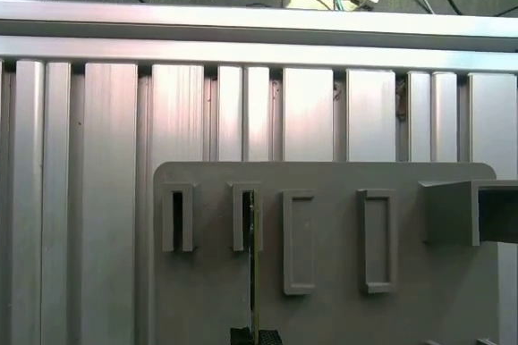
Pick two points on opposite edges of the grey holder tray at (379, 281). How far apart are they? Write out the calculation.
True size ≈ 20.6 cm
Edge pixels: (155, 289), (497, 289)
Size in pixels = 497 - 155 = 342 px
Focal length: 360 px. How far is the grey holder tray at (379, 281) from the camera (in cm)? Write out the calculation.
Distance from the camera = focal length * true size / size in pixels = 360 * 20.6 / 342 = 21.7 cm
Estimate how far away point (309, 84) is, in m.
0.217
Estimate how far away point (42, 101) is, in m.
0.210
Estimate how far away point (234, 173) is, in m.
0.206
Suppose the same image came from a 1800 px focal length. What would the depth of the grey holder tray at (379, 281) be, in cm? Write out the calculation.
Distance from the camera = focal length * true size / size in pixels = 1800 * 20.6 / 342 = 108.4 cm
